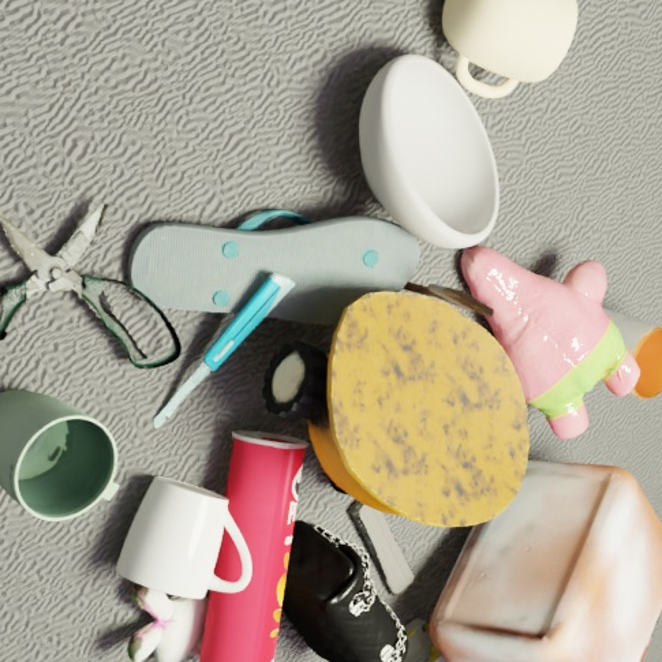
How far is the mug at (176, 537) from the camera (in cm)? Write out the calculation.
Edge pixels: (117, 562), (252, 562)
True size across the view ≈ 11.8 cm
Apparent size = 252 − 117 = 135 px
Focal length ≈ 1250 px
Depth = focal length × true size ÷ apparent size = 1250 × 11.8 ÷ 135 = 109.3 cm
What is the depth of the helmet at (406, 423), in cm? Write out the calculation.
Edge pixels: (418, 293), (419, 524)
True size across the view ≈ 21.0 cm
Apparent size = √((419 − 418)² + (524 − 293)²) = 231 px
Depth = focal length × true size ÷ apparent size = 1250 × 21.0 ÷ 231 = 113.6 cm
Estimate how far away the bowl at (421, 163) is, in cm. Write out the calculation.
Edge pixels: (396, 56), (462, 249)
True size across the view ≈ 18.2 cm
Apparent size = √((462 − 396)² + (249 − 56)²) = 204 px
Depth = focal length × true size ÷ apparent size = 1250 × 18.2 ÷ 204 = 111.5 cm
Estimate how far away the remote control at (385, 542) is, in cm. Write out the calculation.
Edge pixels: (357, 501), (403, 593)
True size across the view ≈ 10.8 cm
Apparent size = √((403 − 357)² + (593 − 501)²) = 103 px
Depth = focal length × true size ÷ apparent size = 1250 × 10.8 ÷ 103 = 131.1 cm
